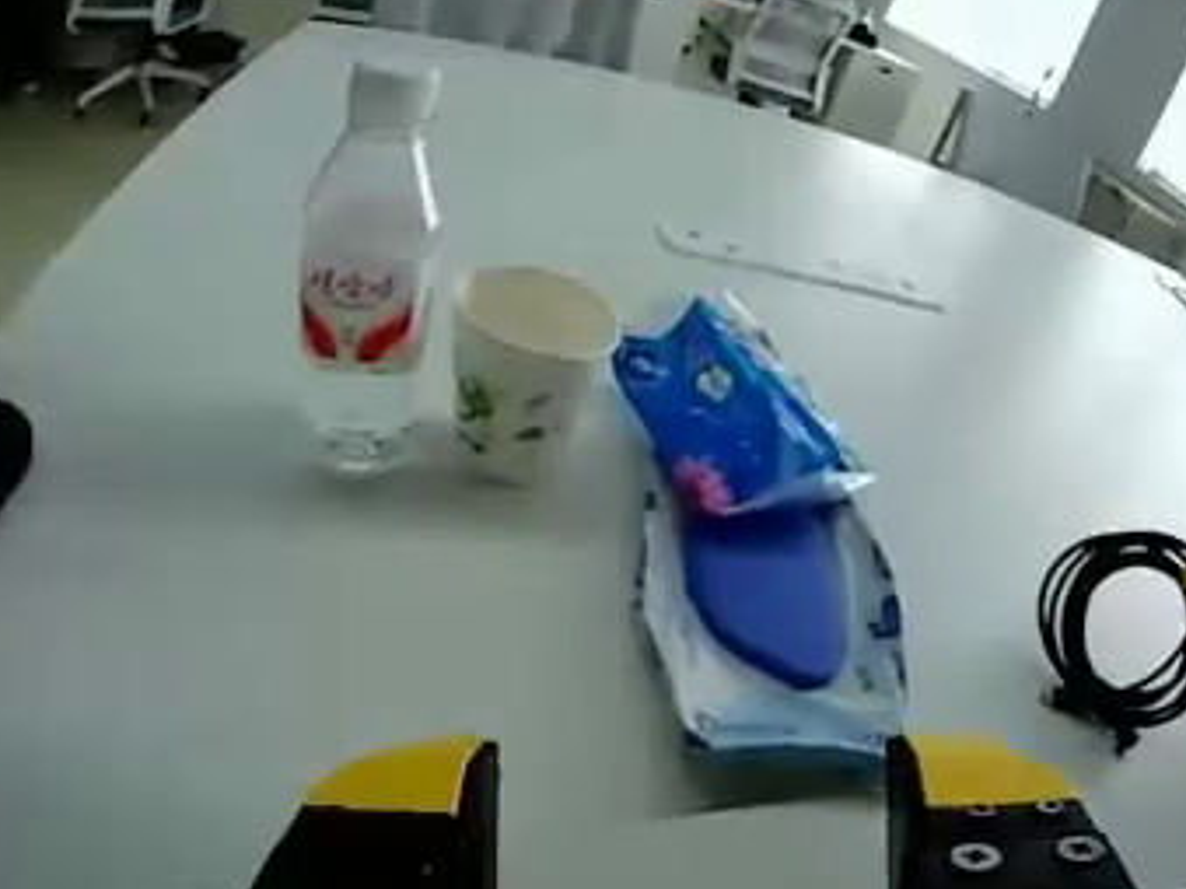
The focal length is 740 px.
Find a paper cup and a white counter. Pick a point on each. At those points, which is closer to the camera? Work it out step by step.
Paper cup: at (523, 365), depth ≈ 28.4 cm
White counter: at (148, 638), depth ≈ 20.5 cm
Compare the depths: 20.5 < 28.4
Closer: white counter
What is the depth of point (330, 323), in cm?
24.9
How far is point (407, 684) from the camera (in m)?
0.238
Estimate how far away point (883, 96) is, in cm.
334.1
